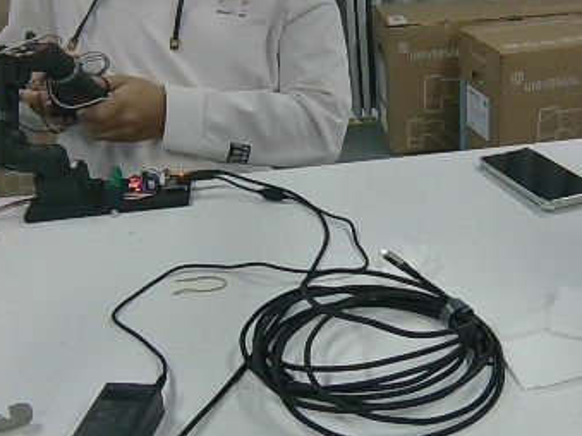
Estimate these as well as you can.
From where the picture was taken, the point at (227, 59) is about 127.2 centimeters away.
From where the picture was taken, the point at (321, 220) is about 92.7 centimeters away.
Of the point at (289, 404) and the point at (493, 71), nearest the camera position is the point at (289, 404).
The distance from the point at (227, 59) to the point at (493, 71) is 142.5 centimeters.
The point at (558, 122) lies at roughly 250.4 centimeters from the camera.
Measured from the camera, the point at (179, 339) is 73.8 centimeters away.
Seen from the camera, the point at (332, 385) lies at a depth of 63.3 centimeters.
